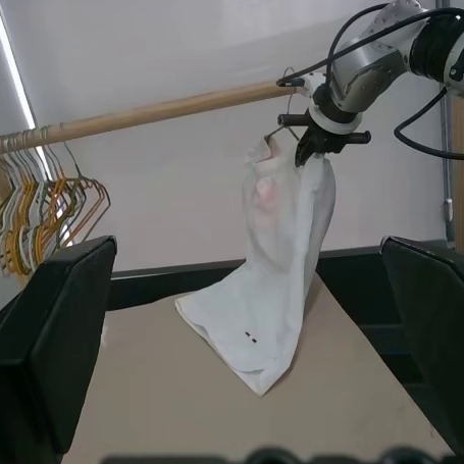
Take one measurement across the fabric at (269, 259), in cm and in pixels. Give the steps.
Real span ≈ 29.0 cm
Opposite edges: (221, 357), (320, 156)
Span in pixels = sqrt((320 - 221)^2 + (357 - 156)^2) = 224 px
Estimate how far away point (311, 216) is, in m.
0.531
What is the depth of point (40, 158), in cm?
67.9
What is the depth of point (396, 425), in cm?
35.3
